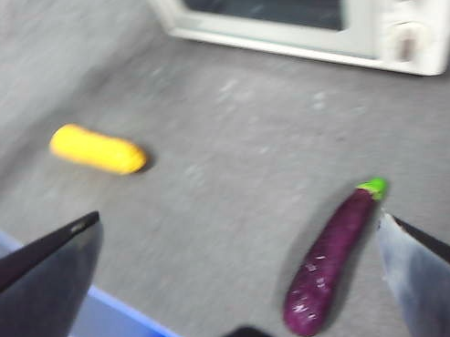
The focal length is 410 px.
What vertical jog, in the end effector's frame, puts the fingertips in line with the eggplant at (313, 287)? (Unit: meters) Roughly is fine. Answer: down 0.16
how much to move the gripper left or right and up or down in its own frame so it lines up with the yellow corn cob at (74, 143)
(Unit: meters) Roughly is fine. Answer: left 0.20, then down 0.11
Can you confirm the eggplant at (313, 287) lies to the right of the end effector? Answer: Yes.
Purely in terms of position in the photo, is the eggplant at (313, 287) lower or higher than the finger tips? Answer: Lower.
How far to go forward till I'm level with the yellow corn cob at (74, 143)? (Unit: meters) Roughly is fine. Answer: 0.36
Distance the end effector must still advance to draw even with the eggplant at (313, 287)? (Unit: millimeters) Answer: 158
